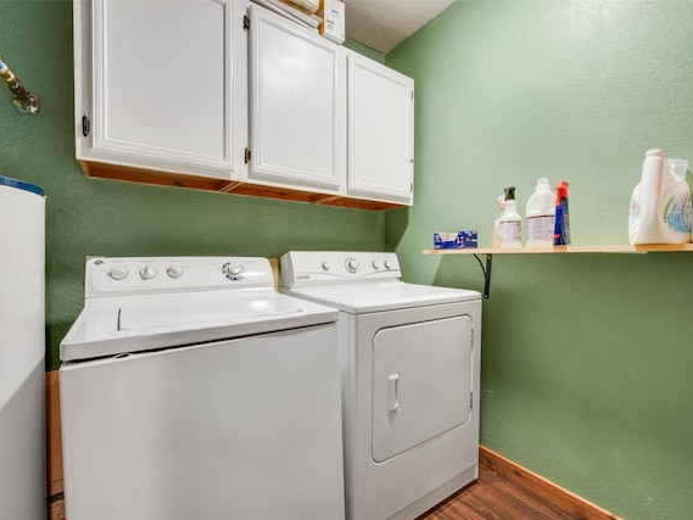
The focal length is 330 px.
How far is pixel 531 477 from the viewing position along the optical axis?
1565mm

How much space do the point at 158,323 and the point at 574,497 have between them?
71.0 inches

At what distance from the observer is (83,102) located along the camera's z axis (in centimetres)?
111

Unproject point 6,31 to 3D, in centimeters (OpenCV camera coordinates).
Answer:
(-136, -92, 126)

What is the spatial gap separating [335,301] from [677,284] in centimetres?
121

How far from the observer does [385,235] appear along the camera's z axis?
95.8 inches

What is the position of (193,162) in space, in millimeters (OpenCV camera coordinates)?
(-624, -395, 1298)

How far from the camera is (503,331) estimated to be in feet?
5.55

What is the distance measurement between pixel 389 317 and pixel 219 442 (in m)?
0.69

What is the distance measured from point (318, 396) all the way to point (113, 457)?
0.56m

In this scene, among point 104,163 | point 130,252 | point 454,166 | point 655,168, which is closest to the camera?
point 655,168

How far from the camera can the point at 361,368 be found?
46.8 inches

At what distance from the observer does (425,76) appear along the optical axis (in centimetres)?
208

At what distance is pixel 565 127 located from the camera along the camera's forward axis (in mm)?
1461

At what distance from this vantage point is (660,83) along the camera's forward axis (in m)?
1.20

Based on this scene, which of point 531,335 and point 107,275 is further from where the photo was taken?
point 531,335

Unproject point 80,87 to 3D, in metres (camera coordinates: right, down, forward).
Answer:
(-0.92, -0.60, 1.10)

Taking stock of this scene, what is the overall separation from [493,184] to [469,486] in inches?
59.8

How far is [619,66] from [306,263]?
1.55 m

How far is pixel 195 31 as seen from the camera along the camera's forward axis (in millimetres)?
1277

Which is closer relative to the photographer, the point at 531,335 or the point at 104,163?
the point at 104,163

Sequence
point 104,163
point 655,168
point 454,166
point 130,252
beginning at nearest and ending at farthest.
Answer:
point 655,168 → point 104,163 → point 130,252 → point 454,166

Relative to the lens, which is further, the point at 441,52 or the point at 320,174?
the point at 441,52
